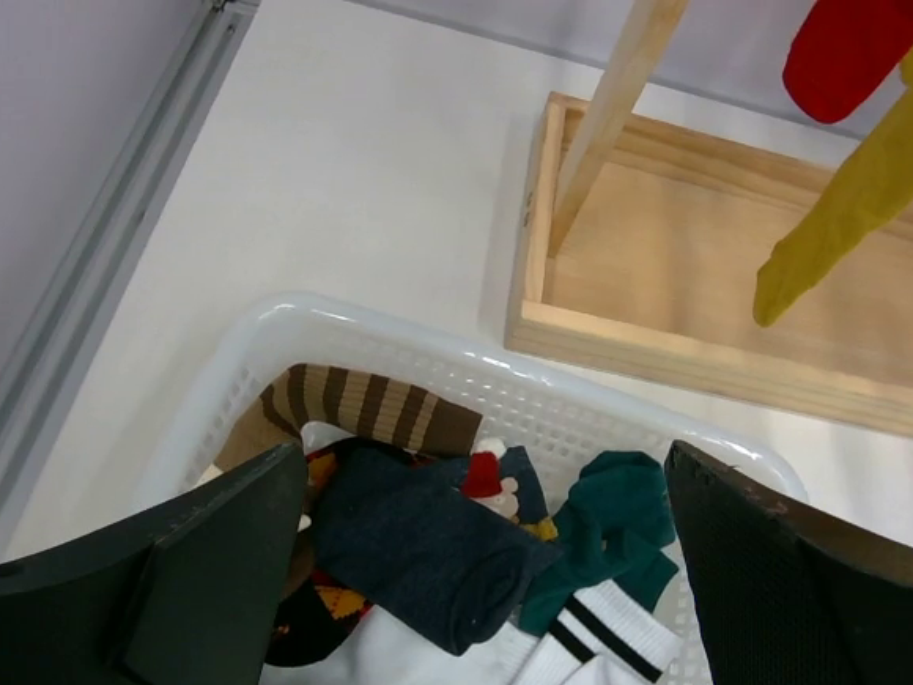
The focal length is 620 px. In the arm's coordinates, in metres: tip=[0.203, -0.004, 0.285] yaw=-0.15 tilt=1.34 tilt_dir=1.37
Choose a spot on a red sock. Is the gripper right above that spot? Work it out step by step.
Red sock: at (850, 43)
Where the gripper would land: (406, 586)
Error right in the image ≈ 0.260 m
Error up in the image ≈ 0.326 m
Image right, in the arm's axes = (cos(yaw), sin(yaw)) = (cos(-0.15), sin(-0.15)) = (0.989, -0.149)
Image up, in the arm's axes = (-sin(yaw), cos(yaw)) = (0.149, 0.989)
Move = error right * image right + error up * image up = 0.260 * (0.989, -0.149) + 0.326 * (0.149, 0.989) = (0.306, 0.284) m
Goal = tip + move = (0.203, -0.004) + (0.306, 0.284) = (0.509, 0.280) m
Distance to move = sqrt(0.306^2 + 0.284^2) = 0.417 m
Lined up (within 0.02 m)? 0.417 >= 0.02, so no
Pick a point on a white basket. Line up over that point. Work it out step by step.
White basket: at (567, 418)
Where the gripper would land: (406, 586)
Error right in the image ≈ 0.091 m
Error up in the image ≈ 0.097 m
Image right, in the arm's axes = (cos(yaw), sin(yaw)) = (cos(-0.15), sin(-0.15)) = (0.989, -0.149)
Image up, in the arm's axes = (-sin(yaw), cos(yaw)) = (0.149, 0.989)
Move = error right * image right + error up * image up = 0.091 * (0.989, -0.149) + 0.097 * (0.149, 0.989) = (0.104, 0.082) m
Goal = tip + move = (0.203, -0.004) + (0.104, 0.082) = (0.307, 0.078) m
Distance to move = sqrt(0.104^2 + 0.082^2) = 0.132 m
Already lined up (within 0.02 m)? 0.132 >= 0.02, so no
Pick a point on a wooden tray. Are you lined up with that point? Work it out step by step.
Wooden tray: at (644, 295)
Where the gripper would land: (406, 586)
Error right in the image ≈ 0.193 m
Error up in the image ≈ 0.250 m
Image right, in the arm's axes = (cos(yaw), sin(yaw)) = (cos(-0.15), sin(-0.15)) = (0.989, -0.149)
Image up, in the arm's axes = (-sin(yaw), cos(yaw)) = (0.149, 0.989)
Move = error right * image right + error up * image up = 0.193 * (0.989, -0.149) + 0.250 * (0.149, 0.989) = (0.228, 0.218) m
Goal = tip + move = (0.203, -0.004) + (0.228, 0.218) = (0.431, 0.214) m
Distance to move = sqrt(0.228^2 + 0.218^2) = 0.315 m
Lined up (within 0.02 m)? 0.315 >= 0.02, so no
